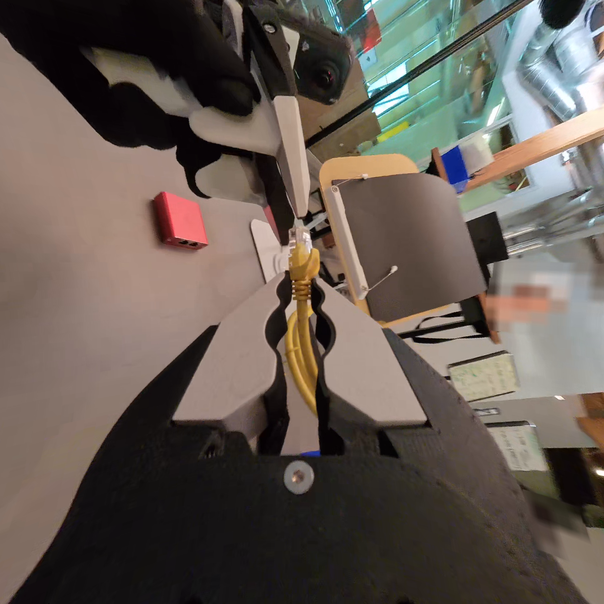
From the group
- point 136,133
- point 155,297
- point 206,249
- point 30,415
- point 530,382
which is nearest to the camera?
point 136,133

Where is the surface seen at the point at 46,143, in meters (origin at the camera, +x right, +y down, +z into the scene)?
(-0.249, -0.154, 0.247)

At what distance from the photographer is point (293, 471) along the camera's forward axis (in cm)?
5.1

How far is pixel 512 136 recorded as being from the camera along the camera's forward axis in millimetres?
3332

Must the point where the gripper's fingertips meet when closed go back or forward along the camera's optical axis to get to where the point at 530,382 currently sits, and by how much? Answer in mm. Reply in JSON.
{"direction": "forward", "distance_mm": 3624}

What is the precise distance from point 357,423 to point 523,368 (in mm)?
5066

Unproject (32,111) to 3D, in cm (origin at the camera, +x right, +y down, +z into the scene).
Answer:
(-26.0, -18.4, 24.4)

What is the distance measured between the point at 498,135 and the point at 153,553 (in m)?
4.988

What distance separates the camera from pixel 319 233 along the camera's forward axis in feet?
7.311

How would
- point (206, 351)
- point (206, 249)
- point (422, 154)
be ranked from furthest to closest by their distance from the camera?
point (422, 154) → point (206, 249) → point (206, 351)

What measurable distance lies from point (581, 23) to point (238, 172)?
4207 millimetres

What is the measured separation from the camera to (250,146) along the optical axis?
0.142 meters

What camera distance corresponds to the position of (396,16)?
4285 millimetres

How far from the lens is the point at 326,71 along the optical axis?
0.207 metres

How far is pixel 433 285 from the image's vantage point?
20.14 inches

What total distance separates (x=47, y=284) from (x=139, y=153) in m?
0.218

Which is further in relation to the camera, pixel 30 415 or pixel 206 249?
pixel 206 249

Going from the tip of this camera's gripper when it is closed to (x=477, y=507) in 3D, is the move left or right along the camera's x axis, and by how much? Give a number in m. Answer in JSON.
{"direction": "right", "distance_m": 0.031}

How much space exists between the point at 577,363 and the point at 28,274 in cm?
531.1

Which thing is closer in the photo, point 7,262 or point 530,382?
point 7,262

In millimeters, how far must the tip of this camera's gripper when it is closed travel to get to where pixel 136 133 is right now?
136

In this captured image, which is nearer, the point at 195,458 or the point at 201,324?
the point at 195,458

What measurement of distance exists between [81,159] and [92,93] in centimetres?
18.4

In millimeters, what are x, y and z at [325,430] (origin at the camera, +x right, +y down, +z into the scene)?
(36, 199, 393)

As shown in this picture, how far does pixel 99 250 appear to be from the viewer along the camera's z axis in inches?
10.24

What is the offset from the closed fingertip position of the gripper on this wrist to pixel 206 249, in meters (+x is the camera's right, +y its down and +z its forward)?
(-0.147, -0.066, 0.239)

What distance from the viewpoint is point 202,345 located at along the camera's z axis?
8.6 centimetres
